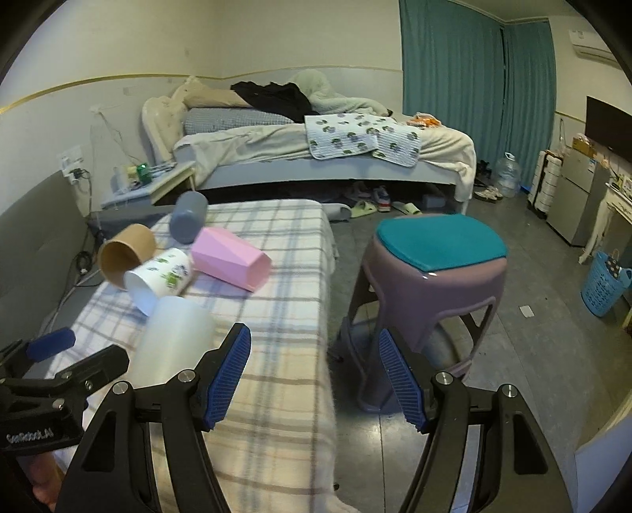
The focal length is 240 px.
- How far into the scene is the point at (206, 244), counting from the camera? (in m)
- It's 0.291 m away.
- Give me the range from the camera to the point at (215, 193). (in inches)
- The depth is 67.8 in.
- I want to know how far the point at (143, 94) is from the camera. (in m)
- Its depth is about 1.003 m.
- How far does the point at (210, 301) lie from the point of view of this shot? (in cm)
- Close to 29.0 cm.
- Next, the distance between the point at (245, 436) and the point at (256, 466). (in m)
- roughly 0.029 m
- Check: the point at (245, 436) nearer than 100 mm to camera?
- No.
